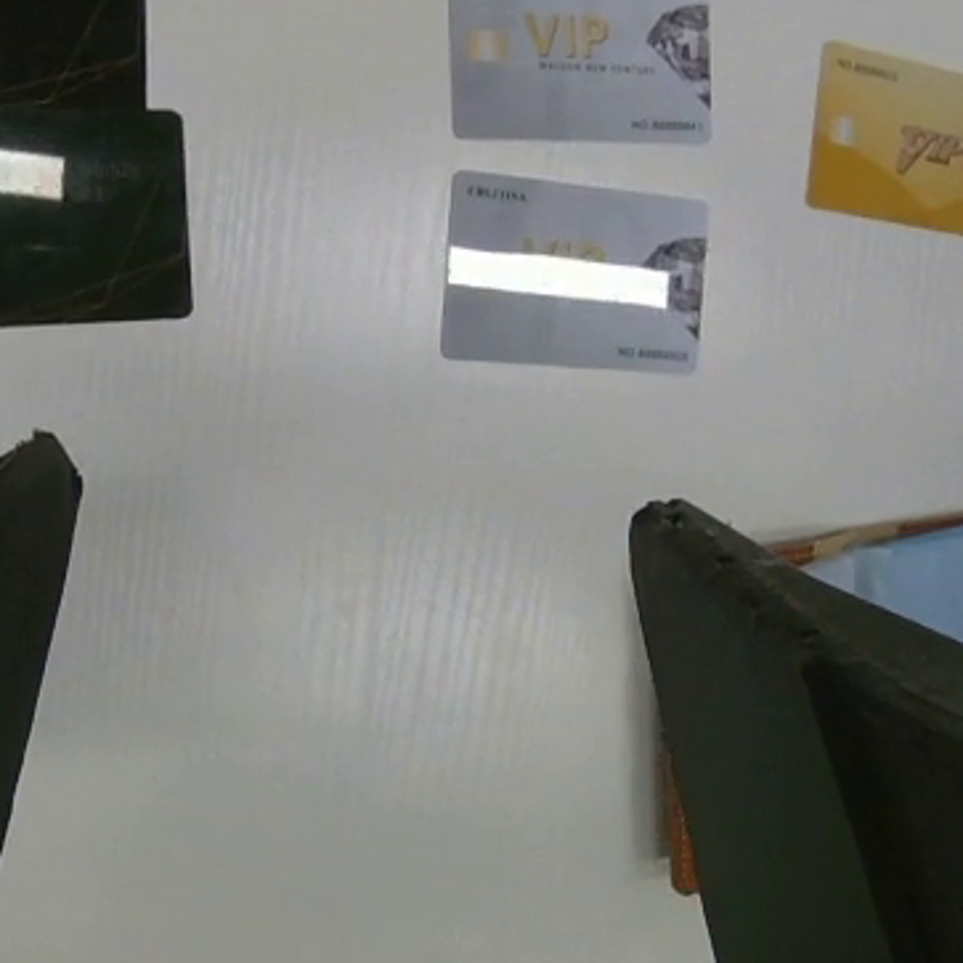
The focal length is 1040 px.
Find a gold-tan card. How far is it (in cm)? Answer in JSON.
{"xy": [911, 139], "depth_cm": 34.6}
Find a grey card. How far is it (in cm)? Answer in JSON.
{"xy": [571, 46], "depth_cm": 30.4}
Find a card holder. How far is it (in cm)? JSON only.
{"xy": [953, 571], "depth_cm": 34.9}
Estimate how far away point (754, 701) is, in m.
0.10
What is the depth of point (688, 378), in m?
0.32
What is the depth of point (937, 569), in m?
0.35
